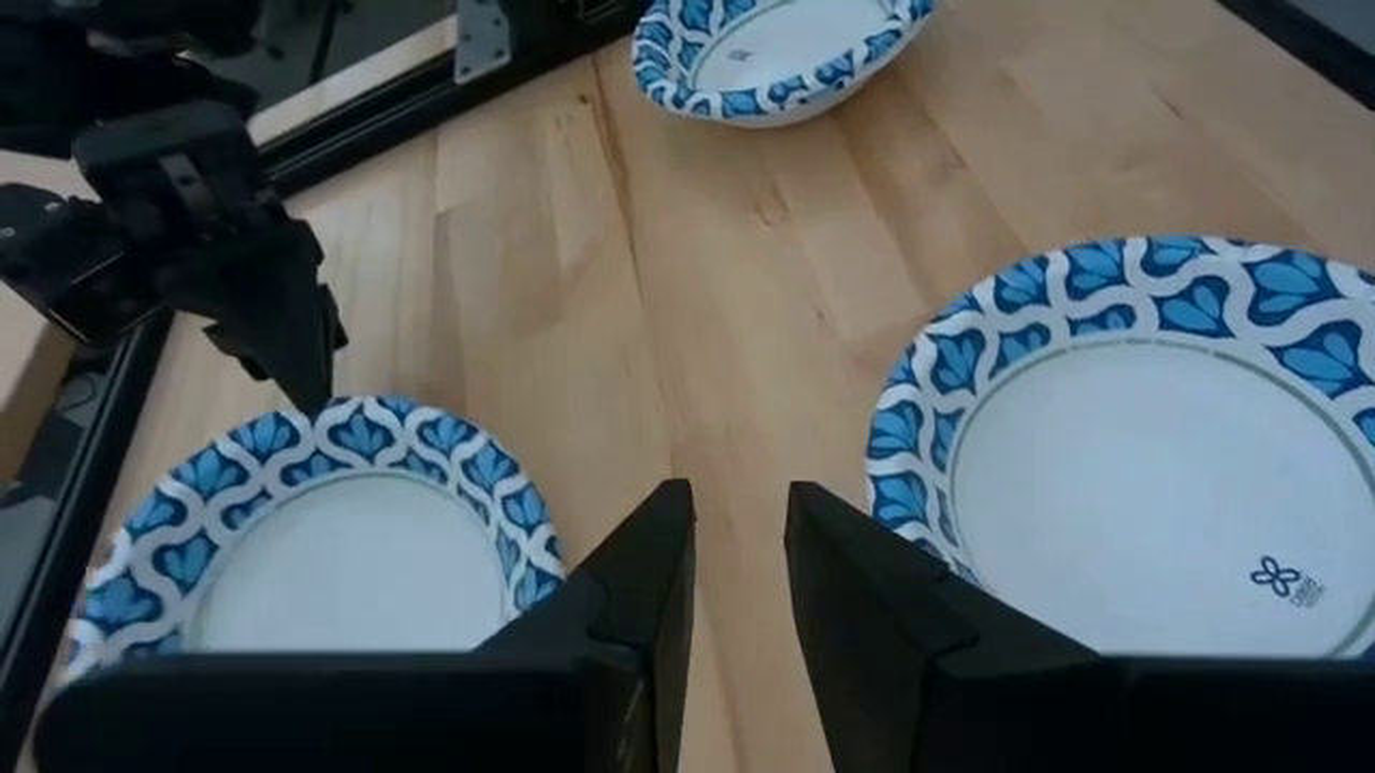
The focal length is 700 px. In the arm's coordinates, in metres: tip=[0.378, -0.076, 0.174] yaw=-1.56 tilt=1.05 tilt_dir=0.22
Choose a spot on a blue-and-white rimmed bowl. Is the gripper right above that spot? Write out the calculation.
Blue-and-white rimmed bowl: pixel (746, 63)
Spot straight below the gripper: (897, 736)
Offset right in the image ~ -0.020 m
Offset up in the image ~ 0.394 m
Image right, in the arm's axes = (cos(yaw), sin(yaw)) = (cos(-1.56), sin(-1.56)) = (0.011, -1.000)
Image up, in the arm's axes = (-sin(yaw), cos(yaw)) = (1.000, 0.011)
Move = offset right * image right + offset up * image up = -0.020 * (0.011, -1.000) + 0.394 * (1.000, 0.011) = (0.394, 0.024) m
Goal = tip + move = (0.378, -0.076) + (0.394, 0.024) = (0.772, -0.052) m
Length of the move = sqrt(0.394**2 + 0.024**2) = 0.395 m
Lined up (within 0.02 m)? 0.395 >= 0.02, so no
